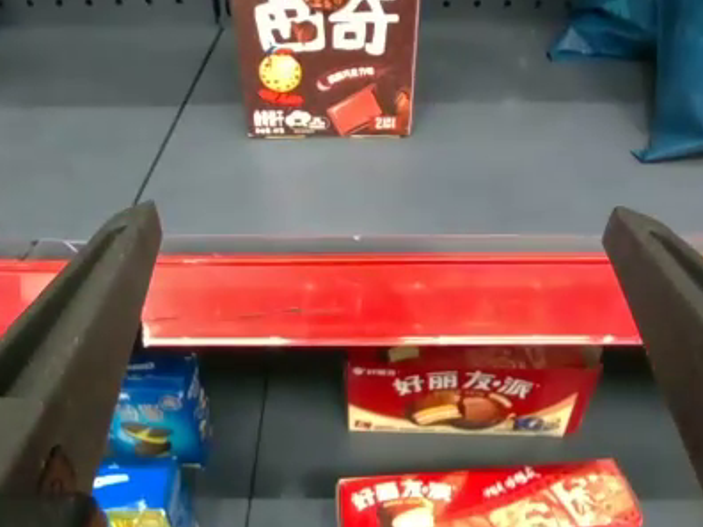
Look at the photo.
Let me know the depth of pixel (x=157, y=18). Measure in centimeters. 47.1 centimeters
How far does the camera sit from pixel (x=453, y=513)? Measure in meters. 0.486 meters
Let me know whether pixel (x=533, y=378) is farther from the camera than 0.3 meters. Yes
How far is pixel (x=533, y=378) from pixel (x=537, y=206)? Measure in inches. 14.9 inches
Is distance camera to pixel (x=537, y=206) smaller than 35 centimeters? Yes
